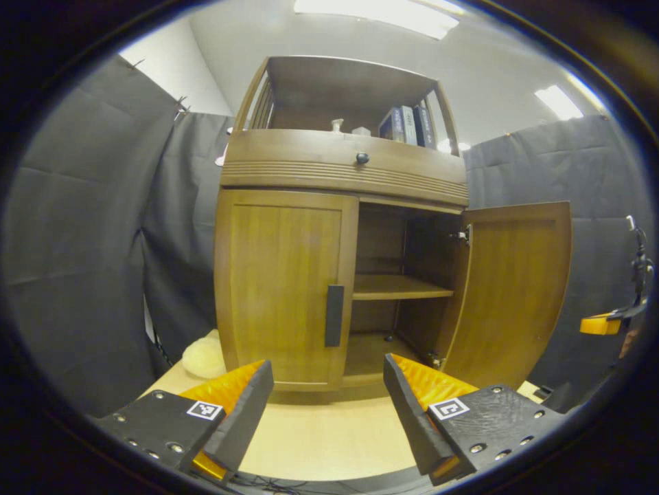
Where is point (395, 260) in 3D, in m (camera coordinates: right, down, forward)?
(0.255, 0.058, 0.815)

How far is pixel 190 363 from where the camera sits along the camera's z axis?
1.540 feet

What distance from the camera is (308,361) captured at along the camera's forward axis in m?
0.42

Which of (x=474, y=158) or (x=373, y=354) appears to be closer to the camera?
(x=373, y=354)

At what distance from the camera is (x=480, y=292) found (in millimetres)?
386

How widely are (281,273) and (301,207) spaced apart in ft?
0.49

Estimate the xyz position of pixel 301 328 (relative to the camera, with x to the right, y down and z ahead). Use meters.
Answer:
(-0.056, 0.187, 0.418)

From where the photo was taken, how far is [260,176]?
0.40 meters

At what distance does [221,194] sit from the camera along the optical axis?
386mm

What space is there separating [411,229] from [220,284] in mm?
648

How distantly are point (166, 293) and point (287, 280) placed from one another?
0.81m

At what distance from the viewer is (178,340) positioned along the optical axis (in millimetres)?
824

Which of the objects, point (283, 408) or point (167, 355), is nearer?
point (283, 408)

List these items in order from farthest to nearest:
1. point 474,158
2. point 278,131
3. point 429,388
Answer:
point 474,158
point 278,131
point 429,388

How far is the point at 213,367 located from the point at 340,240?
541mm

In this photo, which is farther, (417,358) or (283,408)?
(417,358)

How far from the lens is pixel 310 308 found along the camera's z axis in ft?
1.37

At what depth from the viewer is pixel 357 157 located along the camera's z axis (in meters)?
0.40

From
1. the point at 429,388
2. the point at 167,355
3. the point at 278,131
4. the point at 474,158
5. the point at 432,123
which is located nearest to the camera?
the point at 429,388

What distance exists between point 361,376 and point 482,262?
45.3 centimetres

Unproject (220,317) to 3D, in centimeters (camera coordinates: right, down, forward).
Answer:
(-22.7, 16.5, 39.7)

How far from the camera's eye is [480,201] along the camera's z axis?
1173mm

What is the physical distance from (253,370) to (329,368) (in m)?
0.38
